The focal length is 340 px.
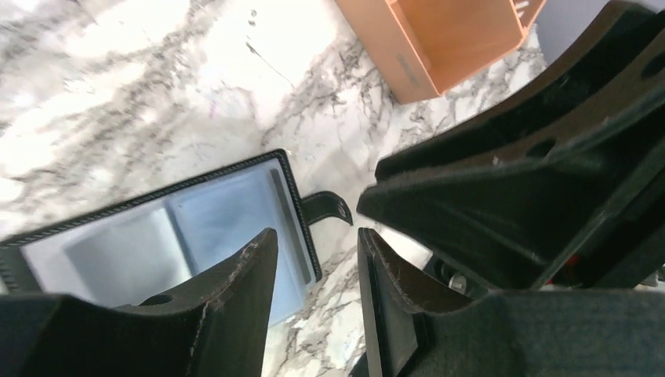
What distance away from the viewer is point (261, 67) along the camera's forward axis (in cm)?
22.7

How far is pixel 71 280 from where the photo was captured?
0.556 ft

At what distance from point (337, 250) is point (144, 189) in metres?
0.145

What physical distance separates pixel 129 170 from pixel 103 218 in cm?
2.9

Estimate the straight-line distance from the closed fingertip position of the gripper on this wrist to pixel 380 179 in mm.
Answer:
53

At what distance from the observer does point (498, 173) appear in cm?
11.9

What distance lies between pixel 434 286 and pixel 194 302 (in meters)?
0.055

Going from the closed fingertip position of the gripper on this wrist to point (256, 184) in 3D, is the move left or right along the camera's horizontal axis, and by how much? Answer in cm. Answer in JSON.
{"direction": "left", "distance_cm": 4.3}

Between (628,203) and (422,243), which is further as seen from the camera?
(422,243)

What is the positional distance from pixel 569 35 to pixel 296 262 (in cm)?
51.1

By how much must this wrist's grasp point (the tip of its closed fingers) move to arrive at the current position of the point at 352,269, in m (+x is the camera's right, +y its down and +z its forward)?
(0.021, 0.045, 0.133)

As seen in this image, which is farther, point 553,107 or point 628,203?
point 553,107

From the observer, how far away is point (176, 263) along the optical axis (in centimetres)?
19.1

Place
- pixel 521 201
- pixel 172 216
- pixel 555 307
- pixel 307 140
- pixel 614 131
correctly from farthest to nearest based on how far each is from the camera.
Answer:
1. pixel 307 140
2. pixel 172 216
3. pixel 521 201
4. pixel 614 131
5. pixel 555 307

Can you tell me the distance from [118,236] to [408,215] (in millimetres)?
153

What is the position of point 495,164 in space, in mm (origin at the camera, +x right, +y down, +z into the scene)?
(57, -10, 120)

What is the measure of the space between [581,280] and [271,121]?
0.192 meters

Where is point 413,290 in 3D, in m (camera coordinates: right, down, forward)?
(0.018, 0.023, 0.079)

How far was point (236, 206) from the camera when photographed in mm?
204

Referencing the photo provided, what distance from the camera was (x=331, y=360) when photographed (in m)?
0.273

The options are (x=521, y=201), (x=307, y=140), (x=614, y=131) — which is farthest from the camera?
(x=307, y=140)

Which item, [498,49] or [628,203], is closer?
[628,203]

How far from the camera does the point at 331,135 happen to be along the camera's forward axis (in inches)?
10.39

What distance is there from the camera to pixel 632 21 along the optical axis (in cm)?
11.6

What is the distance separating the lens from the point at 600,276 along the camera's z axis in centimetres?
12.2

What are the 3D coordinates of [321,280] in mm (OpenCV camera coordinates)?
(-11, 68, 264)

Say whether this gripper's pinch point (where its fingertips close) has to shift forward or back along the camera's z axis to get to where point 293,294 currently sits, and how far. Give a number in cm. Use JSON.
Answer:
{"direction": "forward", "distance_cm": 8.6}
